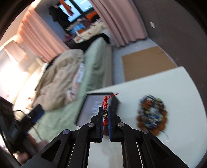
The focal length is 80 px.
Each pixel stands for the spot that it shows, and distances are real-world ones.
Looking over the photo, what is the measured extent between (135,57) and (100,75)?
76.0 centimetres

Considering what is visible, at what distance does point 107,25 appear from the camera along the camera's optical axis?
3.512 feet

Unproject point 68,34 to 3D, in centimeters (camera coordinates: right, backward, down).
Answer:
(-112.5, -188.1, -170.4)

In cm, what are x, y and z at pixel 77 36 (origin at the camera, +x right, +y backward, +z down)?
(-58.9, -140.3, -114.4)

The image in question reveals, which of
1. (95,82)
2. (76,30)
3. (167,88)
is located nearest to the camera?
(167,88)

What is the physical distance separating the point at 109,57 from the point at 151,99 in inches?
37.79

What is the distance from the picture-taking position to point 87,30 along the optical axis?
4.291 feet

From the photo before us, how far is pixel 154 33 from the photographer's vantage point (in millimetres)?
830

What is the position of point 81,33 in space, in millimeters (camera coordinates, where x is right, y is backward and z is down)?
(-548, -1510, -1341)

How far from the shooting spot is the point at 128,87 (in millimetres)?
271

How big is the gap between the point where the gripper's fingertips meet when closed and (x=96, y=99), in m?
0.164

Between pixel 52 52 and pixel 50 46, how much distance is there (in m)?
0.195

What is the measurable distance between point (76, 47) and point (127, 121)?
1.149 metres

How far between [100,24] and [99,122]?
1.689 meters

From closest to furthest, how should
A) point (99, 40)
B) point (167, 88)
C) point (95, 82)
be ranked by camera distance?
point (167, 88) → point (95, 82) → point (99, 40)

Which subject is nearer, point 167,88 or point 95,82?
point 167,88

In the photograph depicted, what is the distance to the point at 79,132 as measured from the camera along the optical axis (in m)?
0.062

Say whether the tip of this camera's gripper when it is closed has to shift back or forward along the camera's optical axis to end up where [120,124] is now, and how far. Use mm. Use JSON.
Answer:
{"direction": "back", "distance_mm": 55}

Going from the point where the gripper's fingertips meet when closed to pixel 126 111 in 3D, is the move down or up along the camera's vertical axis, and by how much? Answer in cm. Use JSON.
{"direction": "down", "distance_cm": 3.1}

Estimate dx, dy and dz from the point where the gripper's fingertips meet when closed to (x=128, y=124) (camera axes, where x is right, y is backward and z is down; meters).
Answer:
(0.067, -0.068, 0.061)

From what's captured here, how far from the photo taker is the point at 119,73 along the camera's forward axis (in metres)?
1.031

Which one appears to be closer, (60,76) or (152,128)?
(152,128)

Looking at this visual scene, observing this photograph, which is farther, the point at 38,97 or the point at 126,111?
the point at 38,97

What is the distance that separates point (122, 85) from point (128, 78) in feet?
2.137

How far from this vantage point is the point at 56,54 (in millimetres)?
1658

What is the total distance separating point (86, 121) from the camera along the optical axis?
258 millimetres

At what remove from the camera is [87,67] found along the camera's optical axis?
0.576 meters
